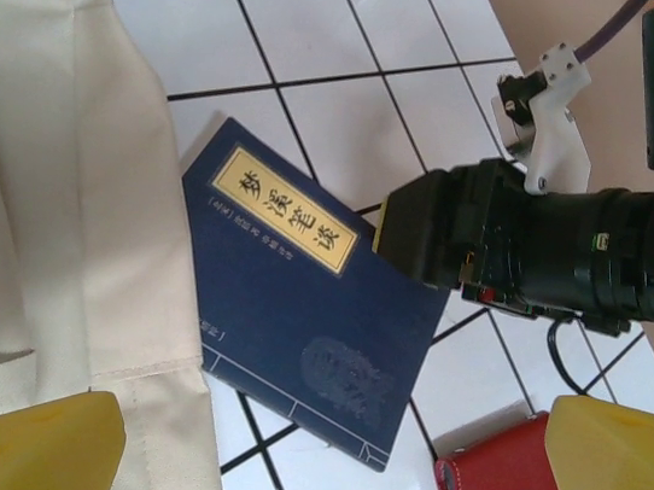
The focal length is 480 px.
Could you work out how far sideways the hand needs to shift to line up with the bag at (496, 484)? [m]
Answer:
right by 0.103
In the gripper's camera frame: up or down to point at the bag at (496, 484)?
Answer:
down
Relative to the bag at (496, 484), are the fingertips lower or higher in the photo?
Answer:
higher
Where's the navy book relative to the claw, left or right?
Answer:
left
